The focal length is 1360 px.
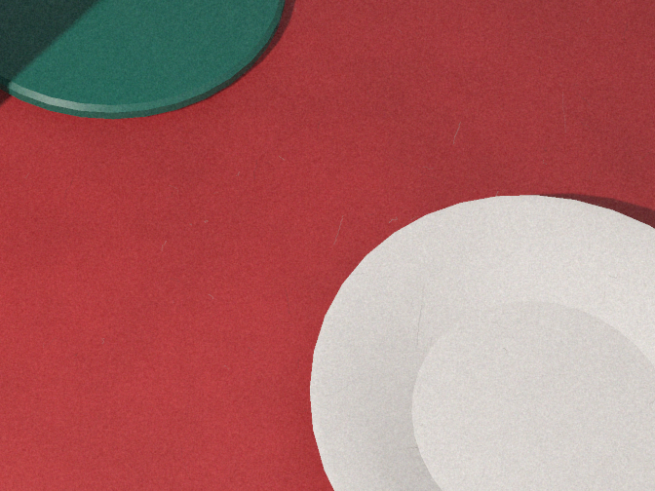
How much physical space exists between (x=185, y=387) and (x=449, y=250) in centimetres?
10.5

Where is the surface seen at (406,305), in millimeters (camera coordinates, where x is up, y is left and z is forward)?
(-21, -28, 475)

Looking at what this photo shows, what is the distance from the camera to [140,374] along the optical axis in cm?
46.5

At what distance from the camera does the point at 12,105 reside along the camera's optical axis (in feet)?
1.710

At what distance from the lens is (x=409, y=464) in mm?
448

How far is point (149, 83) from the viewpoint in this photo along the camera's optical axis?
522 mm

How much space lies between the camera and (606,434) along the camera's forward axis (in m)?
0.462

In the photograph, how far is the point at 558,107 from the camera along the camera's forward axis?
0.542 meters

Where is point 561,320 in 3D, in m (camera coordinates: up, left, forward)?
(-0.027, -0.084, 0.485)

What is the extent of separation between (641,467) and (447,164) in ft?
0.454

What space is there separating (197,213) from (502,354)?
12.3cm

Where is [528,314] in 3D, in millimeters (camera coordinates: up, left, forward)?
(-25, -72, 485)

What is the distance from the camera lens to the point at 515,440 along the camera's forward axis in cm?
45.9

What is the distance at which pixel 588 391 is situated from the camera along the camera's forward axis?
0.471m

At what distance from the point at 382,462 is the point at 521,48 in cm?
20.0

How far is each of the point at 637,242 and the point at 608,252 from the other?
1.1 cm

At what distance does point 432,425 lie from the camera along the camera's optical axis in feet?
1.507

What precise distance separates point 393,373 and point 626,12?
0.207 meters
